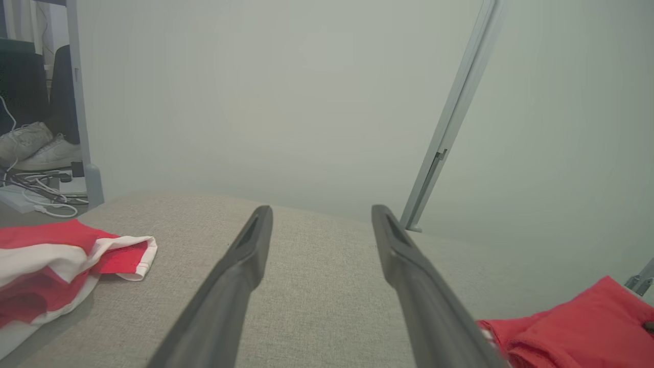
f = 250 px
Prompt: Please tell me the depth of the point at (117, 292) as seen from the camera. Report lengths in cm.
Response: I'd estimate 22.3 centimeters.

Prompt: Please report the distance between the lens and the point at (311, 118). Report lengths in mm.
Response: Close to 656 millimeters.

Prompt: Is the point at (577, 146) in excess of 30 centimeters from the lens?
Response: yep

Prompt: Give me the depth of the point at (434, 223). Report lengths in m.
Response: 0.804 meters, roughly.

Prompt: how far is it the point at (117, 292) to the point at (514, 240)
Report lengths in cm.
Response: roughly 103.5 centimeters

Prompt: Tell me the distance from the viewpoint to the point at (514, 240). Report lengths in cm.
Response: Approximately 83.3 centimeters.

